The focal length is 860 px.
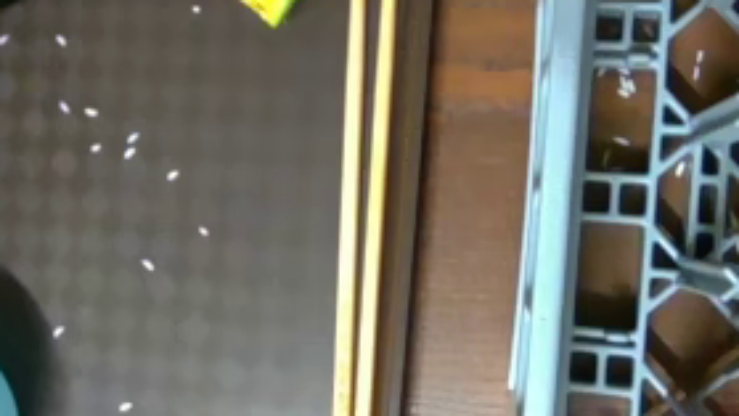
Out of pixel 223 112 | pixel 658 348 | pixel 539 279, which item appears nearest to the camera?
pixel 539 279

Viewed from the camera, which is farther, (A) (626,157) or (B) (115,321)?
(B) (115,321)

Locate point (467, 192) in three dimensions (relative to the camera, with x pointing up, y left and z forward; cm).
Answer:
(0.6, -4.0, 36.3)

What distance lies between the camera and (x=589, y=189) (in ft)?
1.130

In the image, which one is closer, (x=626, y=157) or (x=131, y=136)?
(x=626, y=157)

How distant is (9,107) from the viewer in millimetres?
402

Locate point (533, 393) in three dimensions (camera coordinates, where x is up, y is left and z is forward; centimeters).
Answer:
(-5.6, -4.9, 26.1)

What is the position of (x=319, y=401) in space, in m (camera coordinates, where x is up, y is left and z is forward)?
(-0.084, 0.022, 0.371)

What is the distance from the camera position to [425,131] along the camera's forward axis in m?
0.366

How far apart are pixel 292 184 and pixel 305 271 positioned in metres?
0.039

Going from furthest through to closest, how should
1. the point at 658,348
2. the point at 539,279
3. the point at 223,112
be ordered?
the point at 223,112 > the point at 658,348 > the point at 539,279

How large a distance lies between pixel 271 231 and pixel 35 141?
4.87 inches

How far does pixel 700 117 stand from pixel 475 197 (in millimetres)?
92

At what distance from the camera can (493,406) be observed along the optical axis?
36.0 cm

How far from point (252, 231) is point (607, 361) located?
0.517 ft

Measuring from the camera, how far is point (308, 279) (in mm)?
373

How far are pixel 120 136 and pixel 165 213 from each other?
0.042 m

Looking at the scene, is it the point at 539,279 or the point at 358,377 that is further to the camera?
the point at 358,377

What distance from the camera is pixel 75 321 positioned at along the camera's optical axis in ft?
1.292

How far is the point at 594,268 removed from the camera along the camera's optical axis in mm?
347

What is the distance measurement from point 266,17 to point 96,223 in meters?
0.123

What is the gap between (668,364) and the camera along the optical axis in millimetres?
344

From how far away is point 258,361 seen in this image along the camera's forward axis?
0.377m
